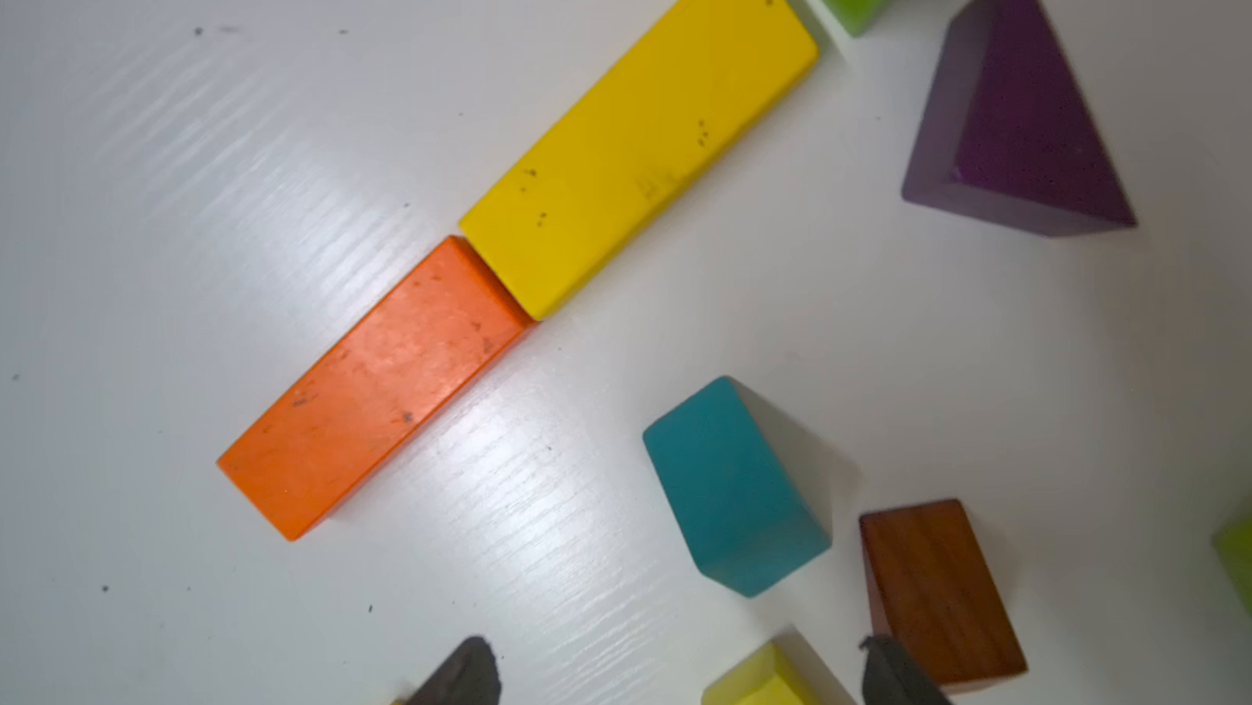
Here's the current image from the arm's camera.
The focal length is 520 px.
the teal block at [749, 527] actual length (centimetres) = 5.2
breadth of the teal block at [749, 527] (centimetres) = 2.9
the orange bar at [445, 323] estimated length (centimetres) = 9.0
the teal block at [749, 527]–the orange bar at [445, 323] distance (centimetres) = 9.1
